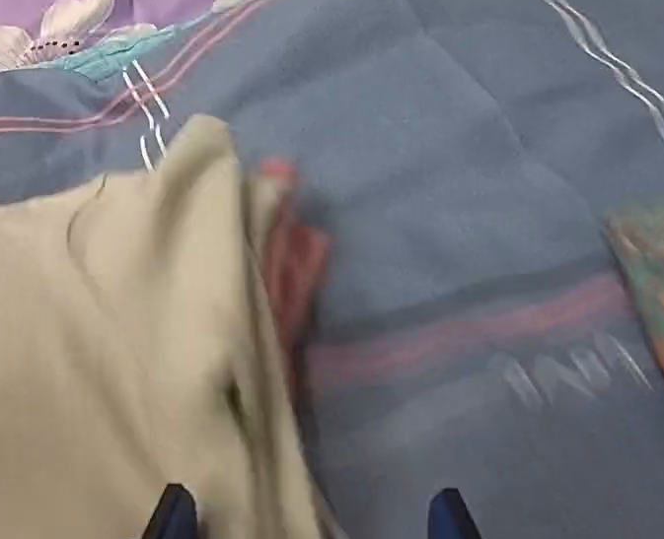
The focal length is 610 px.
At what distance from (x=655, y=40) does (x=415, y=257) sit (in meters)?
0.287

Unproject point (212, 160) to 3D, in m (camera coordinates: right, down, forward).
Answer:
(-0.050, -0.047, 0.250)

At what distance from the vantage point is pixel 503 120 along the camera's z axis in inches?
13.79

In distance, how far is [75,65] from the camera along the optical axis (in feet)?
1.652

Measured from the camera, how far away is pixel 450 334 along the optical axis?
0.243 m

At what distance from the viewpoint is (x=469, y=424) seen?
190mm

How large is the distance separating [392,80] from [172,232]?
227 mm

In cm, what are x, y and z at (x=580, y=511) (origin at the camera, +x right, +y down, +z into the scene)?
(7.2, 6.7, 15.4)

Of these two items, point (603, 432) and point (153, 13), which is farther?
point (153, 13)

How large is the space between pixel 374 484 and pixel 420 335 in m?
0.090

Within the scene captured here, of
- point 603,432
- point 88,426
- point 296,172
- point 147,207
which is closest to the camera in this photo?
point 88,426

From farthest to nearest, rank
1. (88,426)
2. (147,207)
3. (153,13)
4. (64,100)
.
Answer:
(153,13)
(64,100)
(147,207)
(88,426)

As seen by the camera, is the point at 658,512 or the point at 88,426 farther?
the point at 658,512

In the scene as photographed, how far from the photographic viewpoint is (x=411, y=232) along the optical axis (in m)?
0.301

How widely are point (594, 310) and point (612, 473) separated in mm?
99

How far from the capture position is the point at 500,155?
333 mm

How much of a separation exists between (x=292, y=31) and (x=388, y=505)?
35.4 cm

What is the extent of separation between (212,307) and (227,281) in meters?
0.013

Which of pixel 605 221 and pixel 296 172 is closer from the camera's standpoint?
pixel 605 221

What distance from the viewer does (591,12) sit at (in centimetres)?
40.1

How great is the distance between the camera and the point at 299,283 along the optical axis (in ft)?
0.844

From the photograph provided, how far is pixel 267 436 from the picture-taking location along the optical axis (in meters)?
0.141

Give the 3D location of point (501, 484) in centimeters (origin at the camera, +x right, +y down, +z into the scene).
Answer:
(5.0, 6.1, 16.4)
